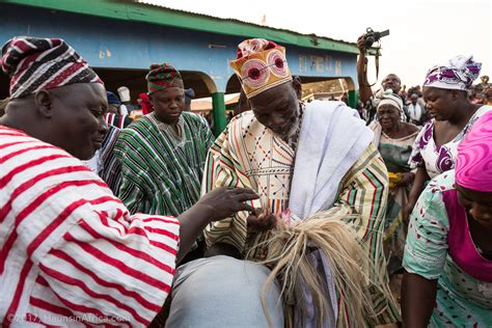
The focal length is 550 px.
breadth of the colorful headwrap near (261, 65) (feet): 0.8
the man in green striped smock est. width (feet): 1.7
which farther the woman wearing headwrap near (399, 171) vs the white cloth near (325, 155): woman wearing headwrap
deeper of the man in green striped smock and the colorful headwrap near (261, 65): man in green striped smock
